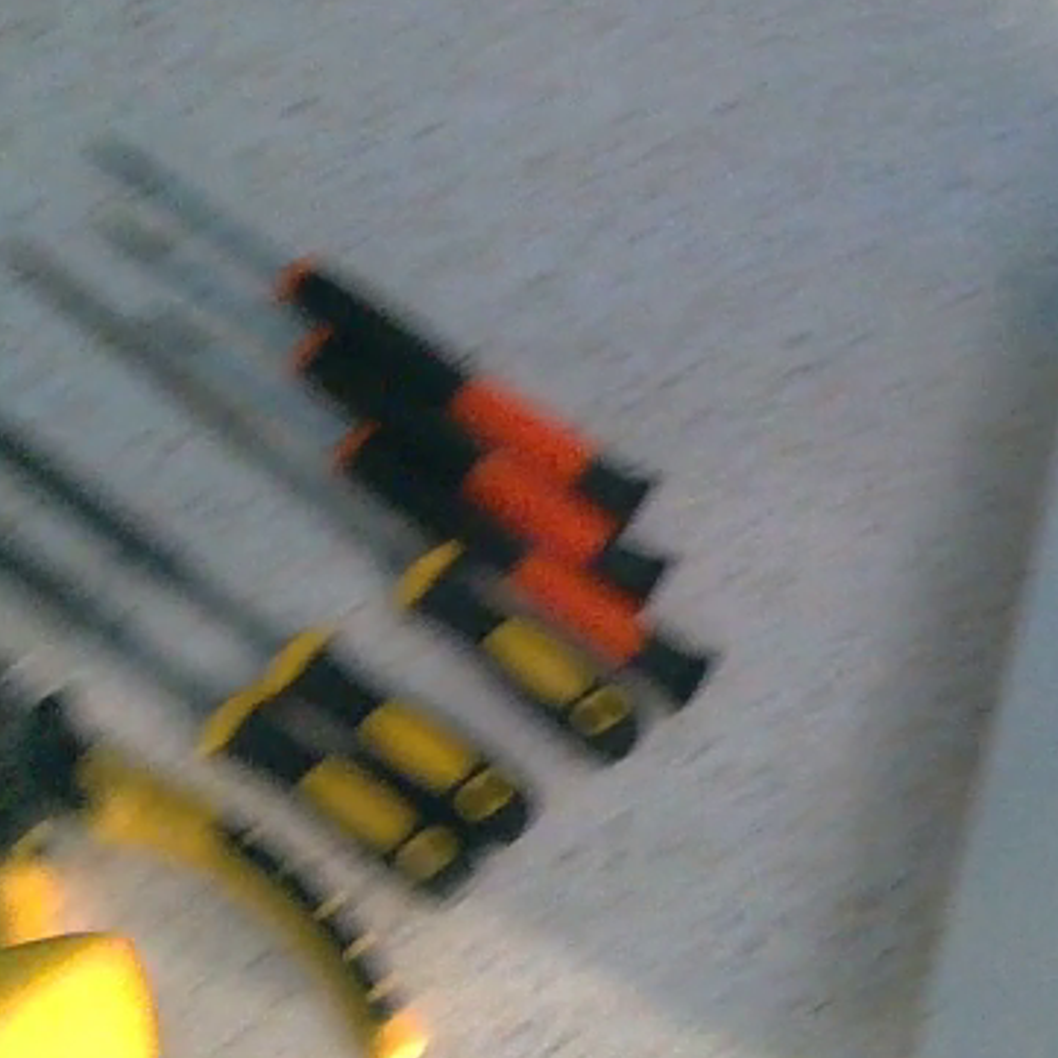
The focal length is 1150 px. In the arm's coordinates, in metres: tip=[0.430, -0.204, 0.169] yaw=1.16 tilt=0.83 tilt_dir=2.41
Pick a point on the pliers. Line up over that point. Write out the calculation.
Pliers: at (54, 792)
Where the gripper would land: (471, 966)
Offset right in the picture ≈ -0.080 m
Offset up in the picture ≈ 0.031 m
Picture right, in the arm's axes = (cos(yaw), sin(yaw)) = (cos(1.16), sin(1.16)) = (0.399, 0.917)
Picture up, in the arm's axes = (-sin(yaw), cos(yaw)) = (-0.917, 0.399)
Move = offset right * picture right + offset up * picture up = -0.080 * (0.399, 0.917) + 0.031 * (-0.917, 0.399) = (-0.060, -0.061) m
New position = tip + move = (0.430, -0.204) + (-0.060, -0.061) = (0.370, -0.265) m
Length of the move = sqrt((-0.060)^2 + (-0.061)^2) = 0.086 m
Already lined up (within 0.02 m)? 0.086 >= 0.02, so no
